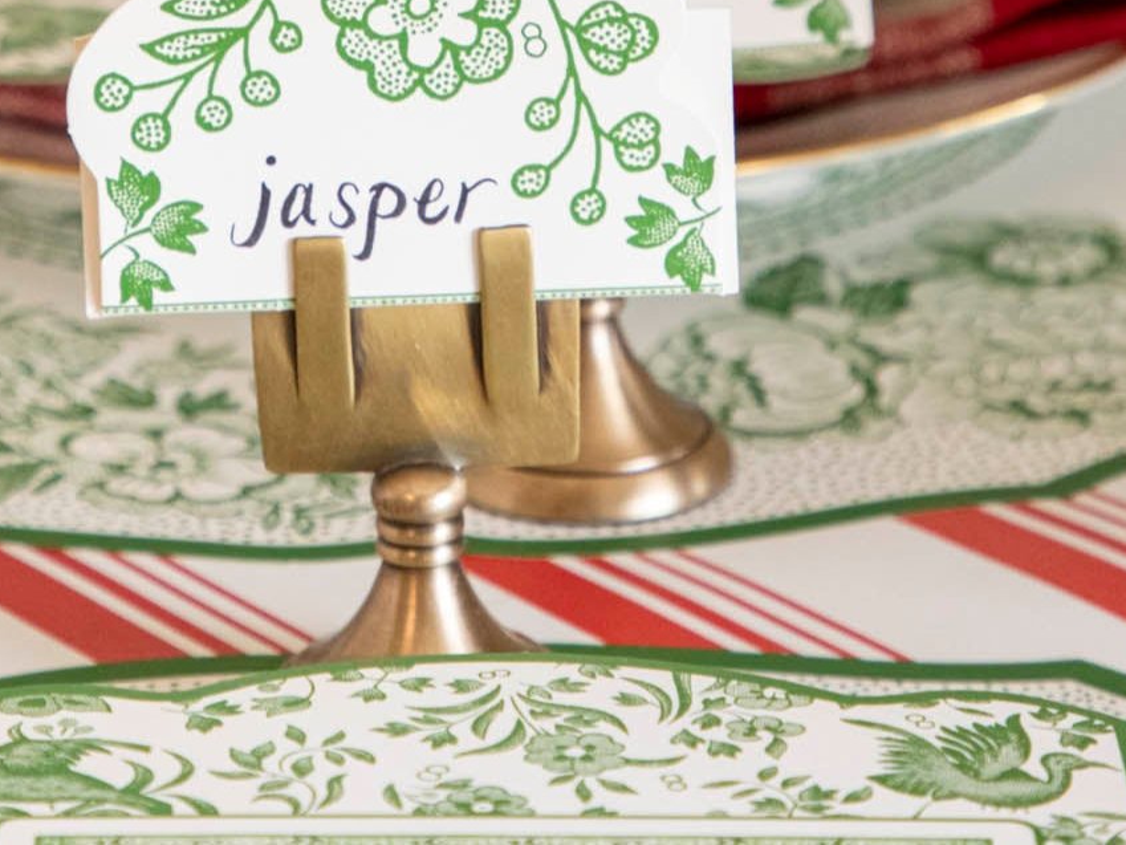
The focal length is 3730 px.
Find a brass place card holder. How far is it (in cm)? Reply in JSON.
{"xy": [415, 425], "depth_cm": 42.6}
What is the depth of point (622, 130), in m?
0.418
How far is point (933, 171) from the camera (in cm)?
54.7
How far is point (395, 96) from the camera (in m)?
0.417
